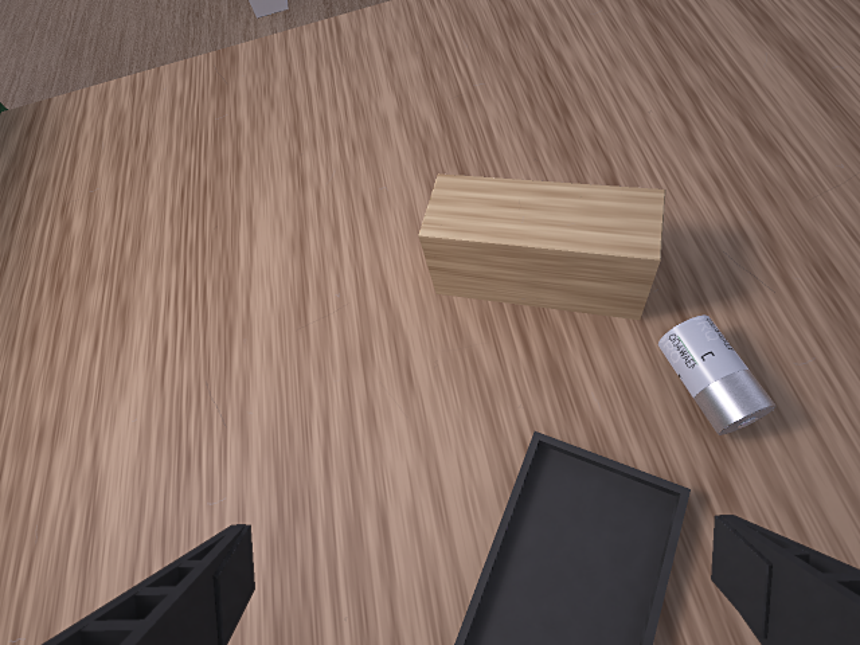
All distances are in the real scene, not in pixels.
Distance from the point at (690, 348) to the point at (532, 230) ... 11.1 cm
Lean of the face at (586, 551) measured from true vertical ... 90°
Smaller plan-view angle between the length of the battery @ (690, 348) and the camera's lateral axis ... 70°
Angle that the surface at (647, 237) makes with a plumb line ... 90°
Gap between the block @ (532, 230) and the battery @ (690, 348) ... 2.4 cm
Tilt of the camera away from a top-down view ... 30°
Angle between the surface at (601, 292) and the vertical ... 0°
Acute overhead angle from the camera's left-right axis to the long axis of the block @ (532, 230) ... 14°
